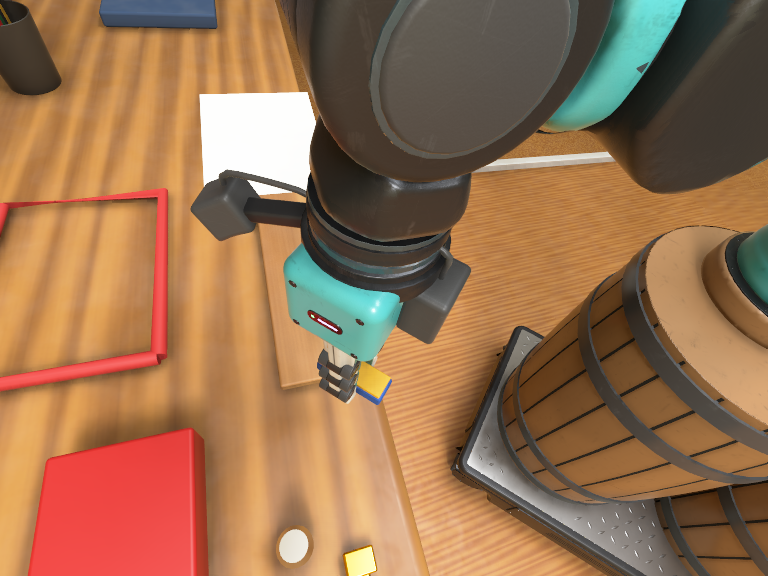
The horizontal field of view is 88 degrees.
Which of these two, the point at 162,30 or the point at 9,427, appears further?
the point at 162,30

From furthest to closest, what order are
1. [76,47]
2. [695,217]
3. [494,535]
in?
[695,217] > [494,535] > [76,47]

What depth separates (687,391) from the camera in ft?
1.702

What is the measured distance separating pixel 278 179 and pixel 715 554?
111.5 centimetres

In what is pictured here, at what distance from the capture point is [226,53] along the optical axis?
755 millimetres

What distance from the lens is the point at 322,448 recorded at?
39.3cm

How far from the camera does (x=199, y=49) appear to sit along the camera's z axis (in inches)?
29.53

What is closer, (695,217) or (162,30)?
(162,30)

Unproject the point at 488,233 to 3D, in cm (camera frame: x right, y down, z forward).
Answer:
(42.5, -22.2, 162.6)

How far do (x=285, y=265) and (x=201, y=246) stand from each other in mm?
386

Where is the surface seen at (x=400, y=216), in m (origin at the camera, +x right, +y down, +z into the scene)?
(0.005, -0.023, 0.127)

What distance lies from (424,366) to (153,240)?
92.1 centimetres

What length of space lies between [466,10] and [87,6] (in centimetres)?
104.5

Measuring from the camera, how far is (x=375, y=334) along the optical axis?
17.4cm

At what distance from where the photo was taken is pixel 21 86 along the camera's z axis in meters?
0.601

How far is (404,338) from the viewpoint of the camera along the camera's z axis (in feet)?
4.291

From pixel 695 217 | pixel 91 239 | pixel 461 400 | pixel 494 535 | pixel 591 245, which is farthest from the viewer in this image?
pixel 695 217

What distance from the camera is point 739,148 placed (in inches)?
5.28

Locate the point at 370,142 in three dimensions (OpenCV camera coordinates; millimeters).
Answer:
(-3, -36, 99)

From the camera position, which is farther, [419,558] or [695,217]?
[695,217]

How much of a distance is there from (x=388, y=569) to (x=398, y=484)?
6.8cm

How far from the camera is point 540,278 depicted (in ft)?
5.024

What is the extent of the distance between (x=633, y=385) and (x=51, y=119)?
94.6 centimetres
